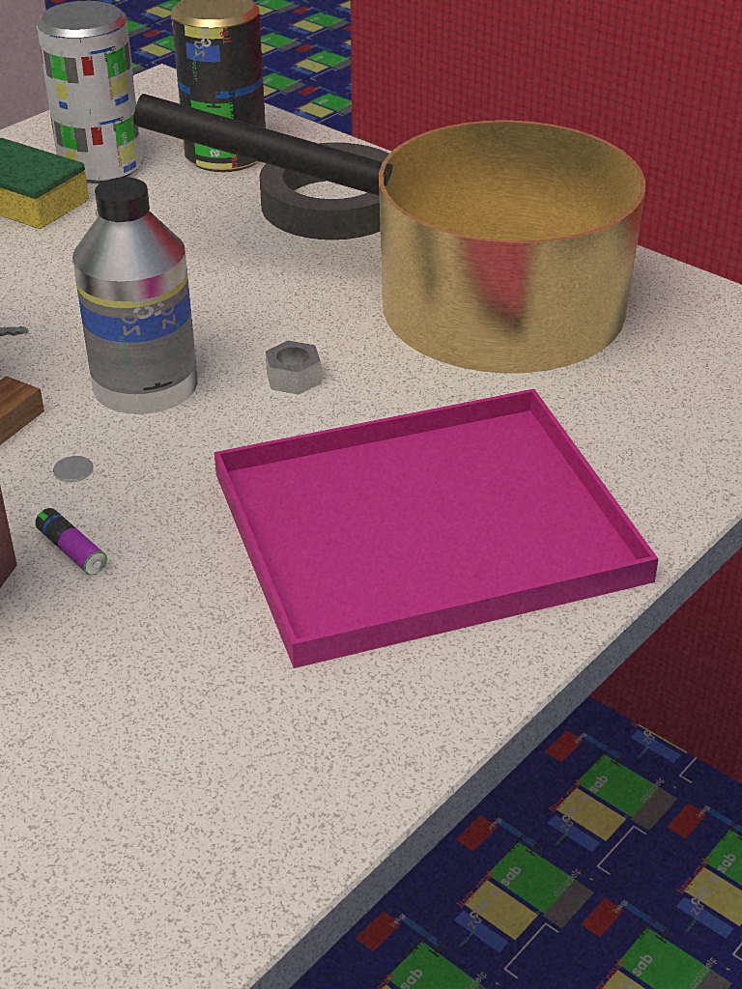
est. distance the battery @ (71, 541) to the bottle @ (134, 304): 152 millimetres
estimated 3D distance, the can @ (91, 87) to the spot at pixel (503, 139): 314 millimetres
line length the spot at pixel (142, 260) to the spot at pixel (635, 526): 317 millimetres
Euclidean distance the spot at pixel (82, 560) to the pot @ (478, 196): 421 millimetres
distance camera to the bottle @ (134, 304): 845 millimetres
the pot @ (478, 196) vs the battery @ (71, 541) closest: The battery
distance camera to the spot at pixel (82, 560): 772 millimetres
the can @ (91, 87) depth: 1079 millimetres
